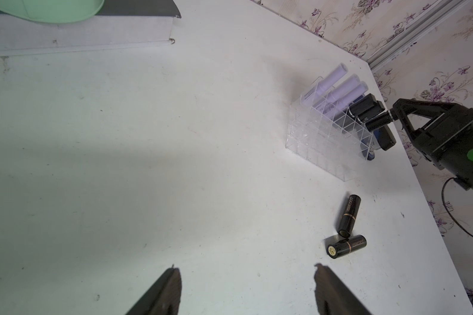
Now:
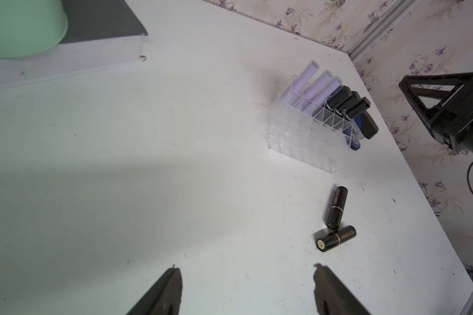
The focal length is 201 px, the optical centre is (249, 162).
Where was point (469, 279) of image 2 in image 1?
[469, 302]
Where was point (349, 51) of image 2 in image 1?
[369, 60]
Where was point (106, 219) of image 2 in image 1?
[126, 200]
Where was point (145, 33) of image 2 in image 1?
[178, 16]
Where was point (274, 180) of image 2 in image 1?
[290, 180]
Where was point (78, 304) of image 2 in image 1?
[93, 282]
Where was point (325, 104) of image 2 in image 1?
[347, 110]
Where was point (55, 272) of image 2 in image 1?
[73, 247]
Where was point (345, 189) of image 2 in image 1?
[359, 198]
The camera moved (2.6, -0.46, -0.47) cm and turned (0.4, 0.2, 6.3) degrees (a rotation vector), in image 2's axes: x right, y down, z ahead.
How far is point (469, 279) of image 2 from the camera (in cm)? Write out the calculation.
Same point in image 1: (469, 302)
Lens distortion: small, but non-square pixels can throw off triangulation
Depth by eye ≈ 48.7 cm
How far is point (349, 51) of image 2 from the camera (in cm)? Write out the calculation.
Same point in image 1: (369, 60)
Lens distortion: small, but non-square pixels can throw off triangulation
Depth by eye ≈ 76.5 cm
